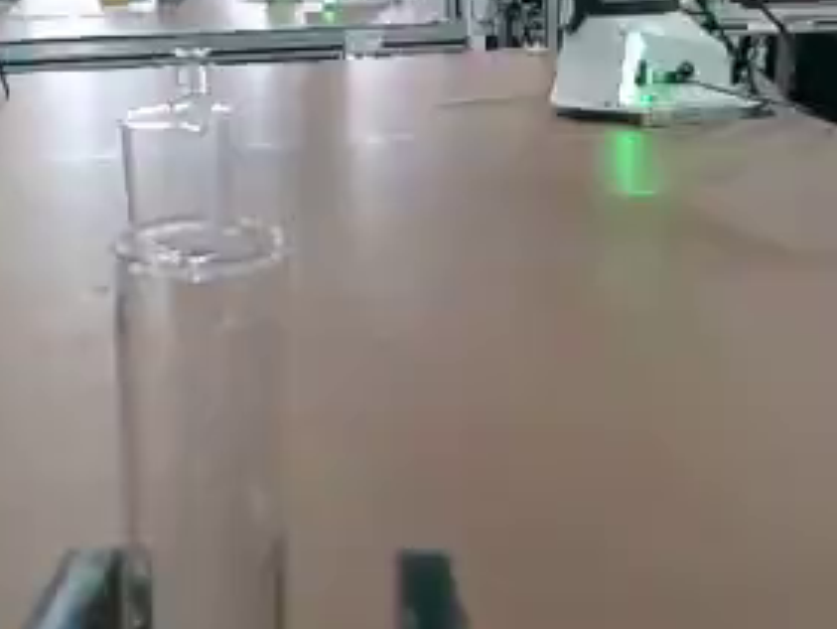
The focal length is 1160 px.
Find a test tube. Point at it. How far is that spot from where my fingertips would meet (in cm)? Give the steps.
Where the fingertips would meet: pixel (263, 606), depth ≈ 15.6 cm
Test tube: pixel (204, 281), depth ≈ 12.8 cm
Forward = object depth - fingertip depth = 12.8 - 15.6 = -2.8 cm
Right of the fingertips ≈ -0.5 cm
Down from the fingertips ≈ -4.5 cm
Total distance = √(forward² + right² + down²) = √((-2.8)² + (-0.5)² + (-4.5)²) = 5.3 cm
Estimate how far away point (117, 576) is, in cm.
14.6
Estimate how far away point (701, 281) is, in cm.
69.2
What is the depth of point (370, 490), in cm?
44.8
